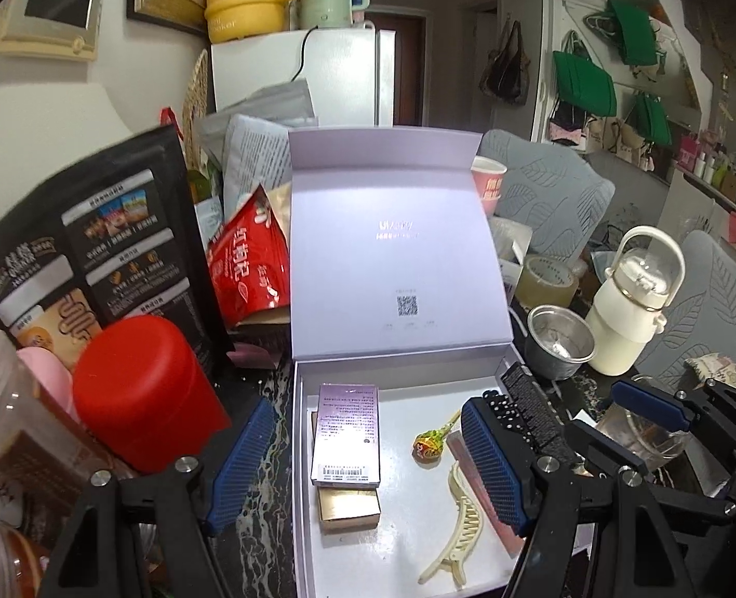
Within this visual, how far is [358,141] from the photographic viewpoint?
32.6 cm

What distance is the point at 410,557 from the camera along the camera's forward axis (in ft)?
0.624

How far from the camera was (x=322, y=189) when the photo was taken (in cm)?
33.9

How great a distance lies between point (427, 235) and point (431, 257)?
0.089 ft

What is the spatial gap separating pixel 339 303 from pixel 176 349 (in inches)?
6.29

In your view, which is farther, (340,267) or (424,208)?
(424,208)

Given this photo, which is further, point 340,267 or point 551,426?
point 340,267

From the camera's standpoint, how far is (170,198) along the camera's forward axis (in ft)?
0.714

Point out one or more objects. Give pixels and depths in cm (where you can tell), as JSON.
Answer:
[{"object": "gold box", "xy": [348, 507], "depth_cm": 19.4}, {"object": "pink bar", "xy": [462, 444]}, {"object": "purple carton", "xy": [347, 439], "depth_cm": 22.4}]

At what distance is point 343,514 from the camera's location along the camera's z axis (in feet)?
0.622

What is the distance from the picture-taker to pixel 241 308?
0.304 m

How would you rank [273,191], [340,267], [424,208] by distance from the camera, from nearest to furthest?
1. [340,267]
2. [424,208]
3. [273,191]

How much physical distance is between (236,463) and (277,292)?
0.782 feet

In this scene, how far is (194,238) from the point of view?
24.7 centimetres

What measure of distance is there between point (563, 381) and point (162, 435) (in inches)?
16.20

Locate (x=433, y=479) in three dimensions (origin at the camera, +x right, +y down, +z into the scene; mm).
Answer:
(59, 159, 246)

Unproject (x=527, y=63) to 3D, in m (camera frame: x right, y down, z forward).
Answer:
(0.996, -1.487, 1.403)

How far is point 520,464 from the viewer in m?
0.075
